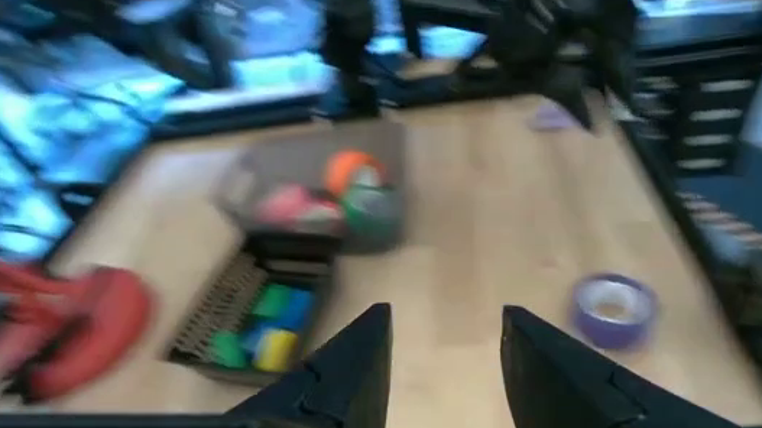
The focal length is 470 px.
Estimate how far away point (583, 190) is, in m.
0.53
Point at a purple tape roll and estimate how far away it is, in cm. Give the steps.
Pixel: (613, 310)
Edges: (611, 349), (616, 276)
Span in the image = sqrt((616 - 611)^2 + (349 - 276)^2) = 73 px
Physical span ≈ 6.3 cm
Depth = focal length * physical span / span in the image = 470 * 6.3 / 73 = 40.6 cm
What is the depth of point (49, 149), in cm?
300.7
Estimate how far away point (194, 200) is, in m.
0.64
